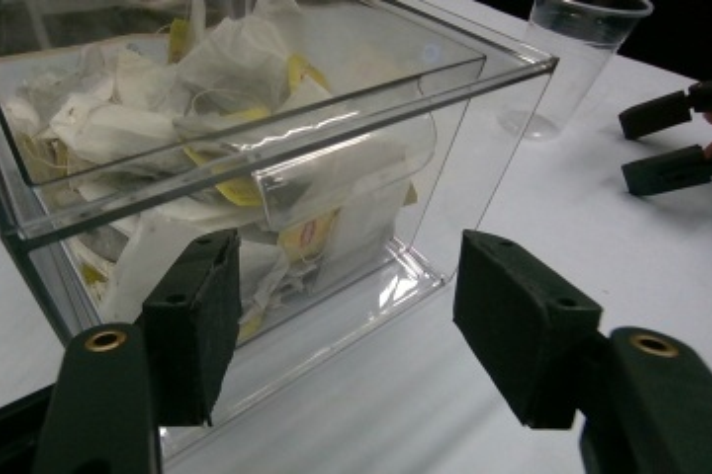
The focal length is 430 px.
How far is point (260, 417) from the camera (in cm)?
16.0
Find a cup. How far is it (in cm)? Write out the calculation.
Pixel: (578, 28)
Opposite edges: (529, 28), (595, 78)
Size in the image = √((595 - 529)² + (78 - 28)²) = 83 px
Real size ≈ 5.6 cm
Depth = focal length × real size / size in the image = 430 × 5.6 / 83 = 29.0 cm
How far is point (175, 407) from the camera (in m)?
0.072
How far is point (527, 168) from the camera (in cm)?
29.3
